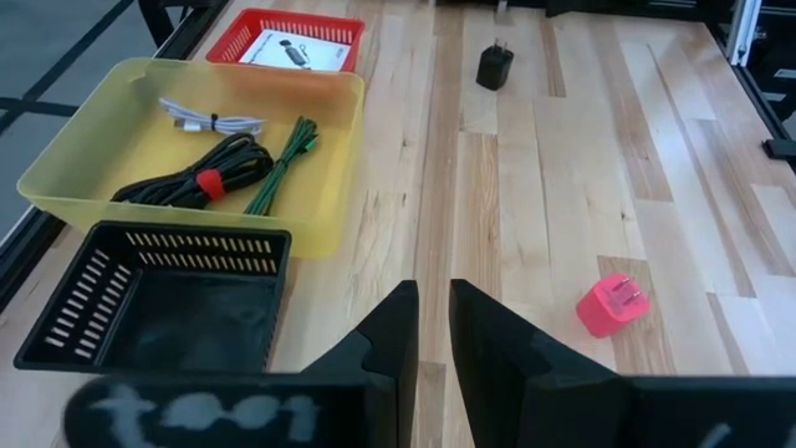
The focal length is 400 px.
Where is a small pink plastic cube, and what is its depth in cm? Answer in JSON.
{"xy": [608, 305], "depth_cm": 29.8}
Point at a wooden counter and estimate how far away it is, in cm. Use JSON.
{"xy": [561, 187], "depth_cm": 41.3}
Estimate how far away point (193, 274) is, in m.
0.342
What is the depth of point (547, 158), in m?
0.436
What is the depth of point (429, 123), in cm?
46.2
